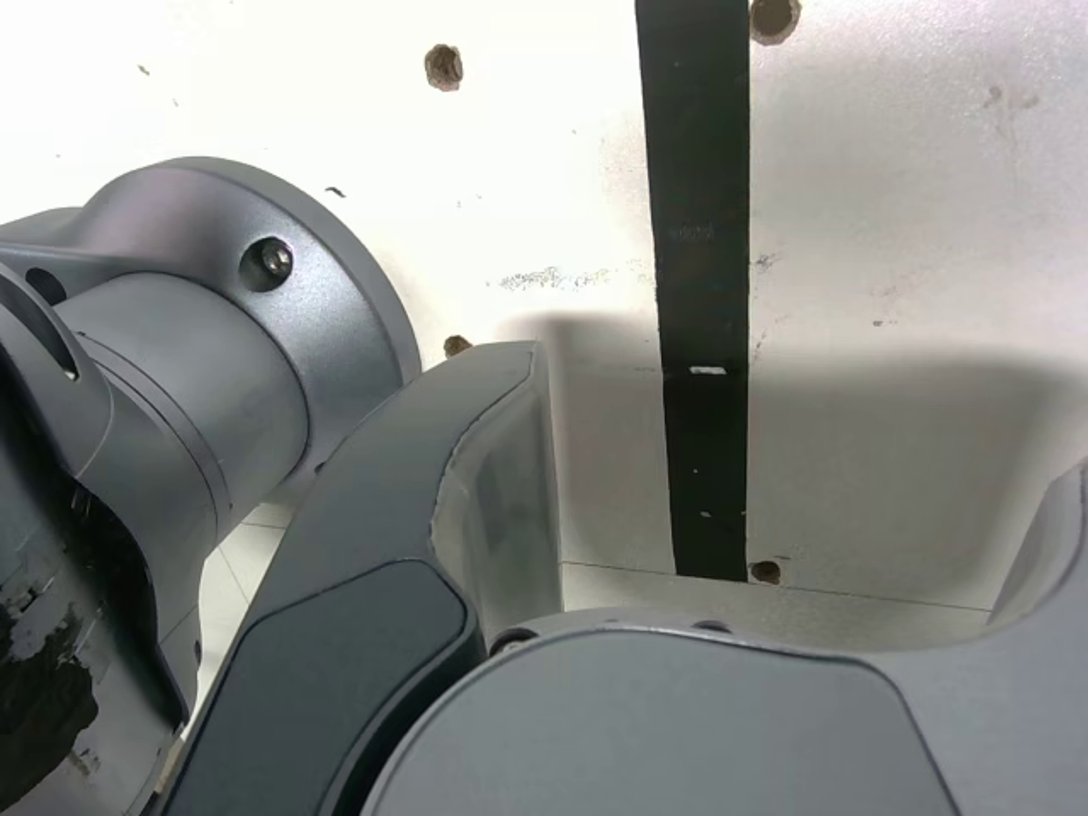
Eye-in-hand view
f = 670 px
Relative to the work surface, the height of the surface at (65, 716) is 10.2 cm.
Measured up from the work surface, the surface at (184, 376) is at 4.7 cm.
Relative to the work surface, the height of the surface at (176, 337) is 4.1 cm.
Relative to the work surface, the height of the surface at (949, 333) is 0.0 cm.
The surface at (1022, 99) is 0.0 cm above the work surface.
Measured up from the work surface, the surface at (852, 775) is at 10.9 cm.
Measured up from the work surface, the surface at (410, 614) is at 10.0 cm.
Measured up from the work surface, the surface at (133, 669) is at 8.7 cm.
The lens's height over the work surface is 14.0 cm.
